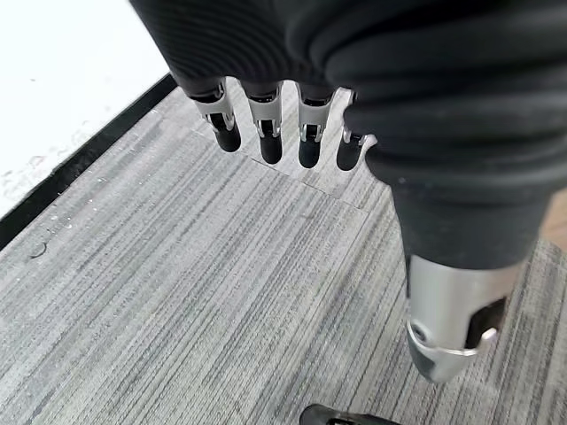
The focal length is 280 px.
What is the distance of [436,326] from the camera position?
75 mm

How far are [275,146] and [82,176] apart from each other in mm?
703

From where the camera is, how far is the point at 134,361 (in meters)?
0.488

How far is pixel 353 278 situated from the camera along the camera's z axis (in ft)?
1.733

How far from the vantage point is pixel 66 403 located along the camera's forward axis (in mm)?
465

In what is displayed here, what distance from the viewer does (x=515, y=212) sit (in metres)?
0.051

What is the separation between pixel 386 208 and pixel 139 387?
1.874 feet

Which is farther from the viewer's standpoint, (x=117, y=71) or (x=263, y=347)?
(x=117, y=71)

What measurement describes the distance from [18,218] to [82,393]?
418 millimetres

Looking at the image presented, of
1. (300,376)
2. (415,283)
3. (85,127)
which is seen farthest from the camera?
(85,127)

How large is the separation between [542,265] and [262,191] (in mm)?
565

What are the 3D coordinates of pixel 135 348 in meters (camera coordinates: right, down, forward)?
(-0.275, 0.217, 0.498)

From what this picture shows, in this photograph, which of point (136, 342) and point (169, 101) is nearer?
point (136, 342)

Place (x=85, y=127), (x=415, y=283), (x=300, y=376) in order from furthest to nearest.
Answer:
(x=85, y=127) → (x=300, y=376) → (x=415, y=283)

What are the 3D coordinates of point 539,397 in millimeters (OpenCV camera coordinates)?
(388, 265, 422)

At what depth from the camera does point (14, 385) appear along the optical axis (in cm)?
48.0

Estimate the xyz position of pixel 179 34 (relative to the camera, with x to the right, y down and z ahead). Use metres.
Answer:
(-0.027, -0.048, 0.068)

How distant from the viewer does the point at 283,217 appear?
0.597 metres

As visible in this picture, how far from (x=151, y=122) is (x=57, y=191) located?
0.283 metres

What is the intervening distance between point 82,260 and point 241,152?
1.368 ft

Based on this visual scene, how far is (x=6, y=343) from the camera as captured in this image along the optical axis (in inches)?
20.19

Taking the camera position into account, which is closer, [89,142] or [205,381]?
[205,381]

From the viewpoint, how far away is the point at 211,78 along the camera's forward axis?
89 millimetres
